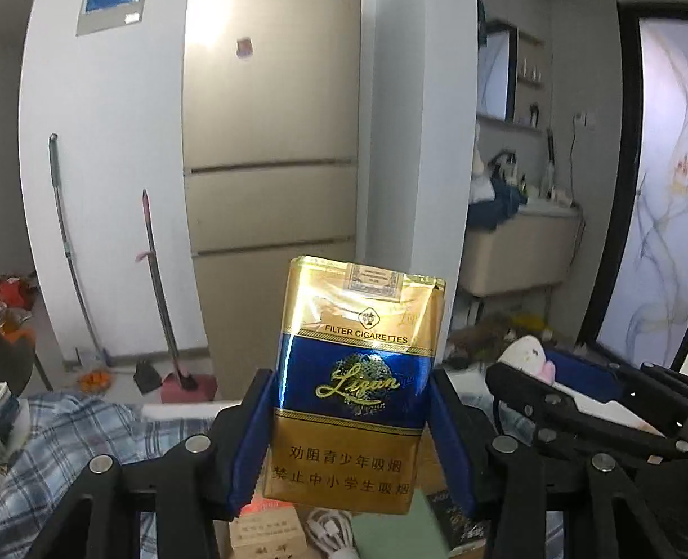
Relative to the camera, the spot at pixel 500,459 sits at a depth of 63 millimeters.
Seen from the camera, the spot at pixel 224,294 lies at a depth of 1046 millimeters.
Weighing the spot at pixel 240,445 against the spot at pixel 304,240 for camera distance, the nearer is the spot at pixel 240,445.
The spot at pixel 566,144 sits 1681 millimeters from the camera.
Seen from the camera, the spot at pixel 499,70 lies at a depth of 1589 millimeters.
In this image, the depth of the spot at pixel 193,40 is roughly 729 millimeters.
